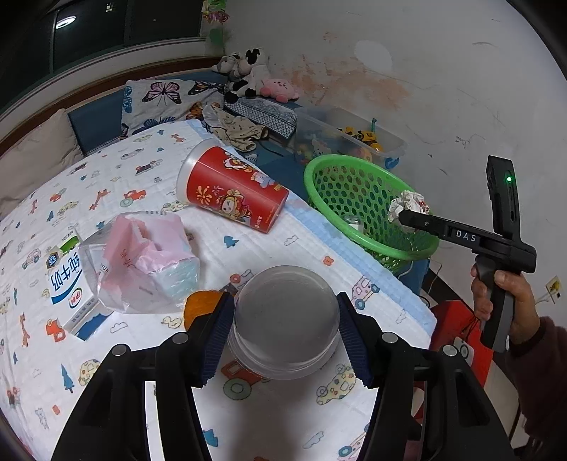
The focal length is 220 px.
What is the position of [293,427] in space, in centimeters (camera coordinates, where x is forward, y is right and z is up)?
(13.3, 0.9, -15.6)

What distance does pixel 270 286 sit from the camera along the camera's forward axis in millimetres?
107

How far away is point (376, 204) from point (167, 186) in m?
0.437

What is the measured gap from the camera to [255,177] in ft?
0.748

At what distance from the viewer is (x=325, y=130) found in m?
0.747

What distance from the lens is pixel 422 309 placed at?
0.224 meters

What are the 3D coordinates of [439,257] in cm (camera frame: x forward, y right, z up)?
(91.3, 80.3, -8.2)

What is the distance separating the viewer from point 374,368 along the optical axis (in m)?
0.062

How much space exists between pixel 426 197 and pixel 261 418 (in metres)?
1.041

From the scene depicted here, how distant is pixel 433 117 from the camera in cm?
63.4

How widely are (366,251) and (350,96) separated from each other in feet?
3.118

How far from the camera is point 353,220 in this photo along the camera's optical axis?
0.523 metres

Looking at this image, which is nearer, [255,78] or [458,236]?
[458,236]

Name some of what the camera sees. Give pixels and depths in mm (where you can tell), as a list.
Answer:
- red cup (234,188): 221 mm
- clear cup (285,312)

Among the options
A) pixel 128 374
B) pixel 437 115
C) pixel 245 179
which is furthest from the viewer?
pixel 437 115

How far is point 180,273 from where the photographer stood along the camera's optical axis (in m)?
0.189

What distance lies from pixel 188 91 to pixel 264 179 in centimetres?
109.7

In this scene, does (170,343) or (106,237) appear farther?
(106,237)
